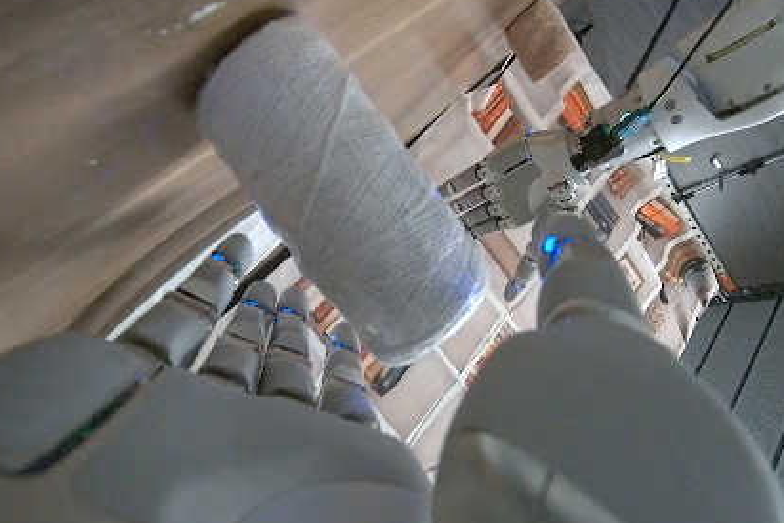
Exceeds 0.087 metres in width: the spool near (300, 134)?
no
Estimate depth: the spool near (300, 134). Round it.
About 0.12 metres.
